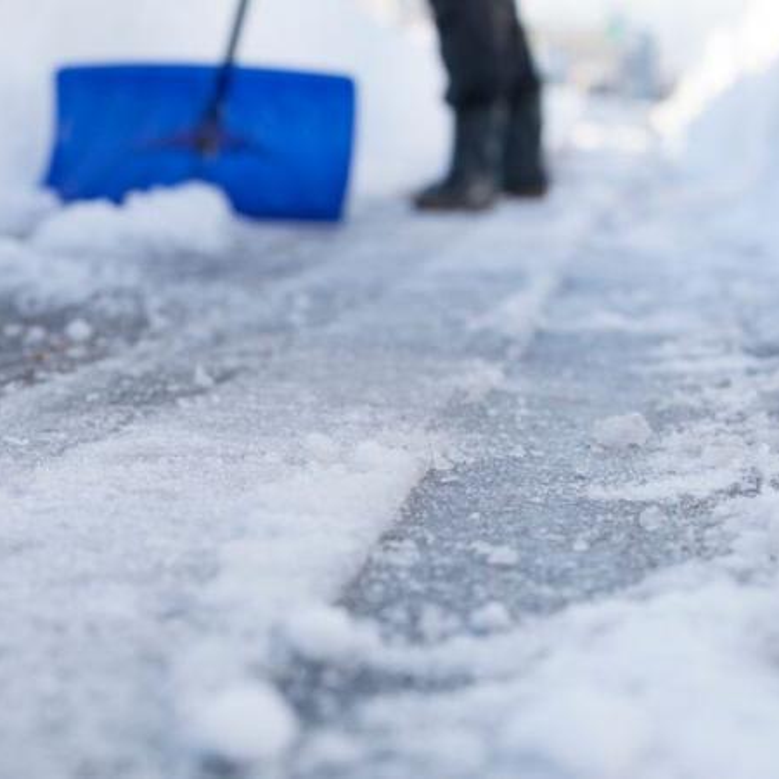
Q: camera distance: pixel column 66, row 601 less than the snow shovel blade? Return JSON.
A: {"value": true}
Q: Determine whether the black winter boot at column 469, row 165 is positioned farther from the camera than pixel column 12, row 579. Return JSON.
A: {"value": true}
Q: Are the camera and pixel column 617, row 624 separated by more than 100 centimeters? Return JSON.
A: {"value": true}
Q: From the camera, how far is pixel column 284, row 584, in cm? Return JSON.
A: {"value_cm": 174}
Q: What is the direct line distance between the snow shovel blade at column 170, row 141 and the black winter boot at column 469, row 165, in cm? Return JSON.
A: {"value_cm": 75}
Q: Please determine how far apart pixel column 66, row 601 and pixel column 284, row 584 are. Use cm. Return JSON.
A: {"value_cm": 20}
